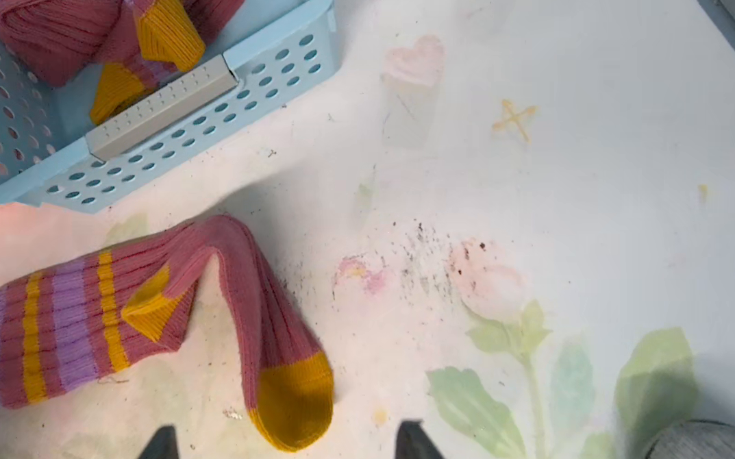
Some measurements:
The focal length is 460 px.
hey which is further back, the spot at pixel (403, 57) or the spot at pixel (189, 243)
Reply in plain English.
The spot at pixel (403, 57) lies farther out.
Work out how far the spot at pixel (159, 188) is from the spot at pixel (189, 243). Reply in plain English.
About 7.4 cm.
What is the distance between the camera and the spot at pixel (708, 99)? Reply in plain English.
Approximately 29.6 cm.
Guess how far the spot at pixel (539, 312) is from the lens. Reply in plain English.
It's 27.4 cm away.
The spot at pixel (398, 118) is how far from the camera? Reply in plain English.
About 29.7 cm from the camera.
Give the depth of the spot at pixel (159, 188) relative to the camera. Reply in plain English.
29.4 cm or so.
Estimate the real-world distance between the spot at pixel (403, 57) and the spot at pixel (708, 99). Reply in plain English.
approx 16.7 cm
